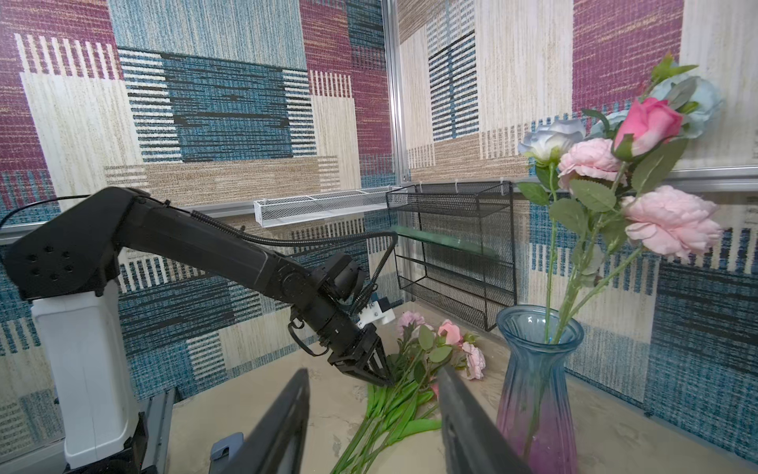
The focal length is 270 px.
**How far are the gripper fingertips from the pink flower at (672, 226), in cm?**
The separation between the fingertips and the pink flower at (672, 226) measures 34.3 cm.

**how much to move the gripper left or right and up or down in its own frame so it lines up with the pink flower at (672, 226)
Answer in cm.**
Aligning the claw with the pink flower at (672, 226) in the gripper's frame takes 29.3 cm right and 2.2 cm down.

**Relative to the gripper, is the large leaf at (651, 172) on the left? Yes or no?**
No.

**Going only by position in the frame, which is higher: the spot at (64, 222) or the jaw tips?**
The spot at (64, 222) is higher in the frame.

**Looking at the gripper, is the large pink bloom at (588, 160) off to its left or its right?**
To grasp the large pink bloom at (588, 160), the jaws have to slide right.

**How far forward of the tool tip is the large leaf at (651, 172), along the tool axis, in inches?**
Projected onto the approach axis, the distance from the fingertips to the large leaf at (651, 172) comes to 8.7 in.

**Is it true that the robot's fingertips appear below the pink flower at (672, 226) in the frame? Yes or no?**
Yes.

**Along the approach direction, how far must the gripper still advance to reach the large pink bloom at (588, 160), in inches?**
In the gripper's forward direction, the gap from the tips to the large pink bloom at (588, 160) measures 10.6 in.

